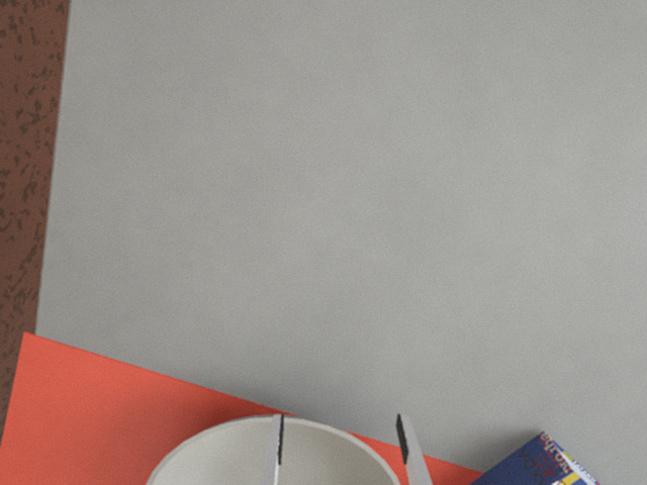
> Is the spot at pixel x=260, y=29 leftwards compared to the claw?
Yep
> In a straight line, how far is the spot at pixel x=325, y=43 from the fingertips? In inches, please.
Roughly 6.1 in
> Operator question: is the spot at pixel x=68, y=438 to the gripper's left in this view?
Yep
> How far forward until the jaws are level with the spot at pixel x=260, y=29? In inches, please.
Roughly 4.3 in
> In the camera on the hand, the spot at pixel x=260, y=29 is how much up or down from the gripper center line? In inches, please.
Up: 4.6 in
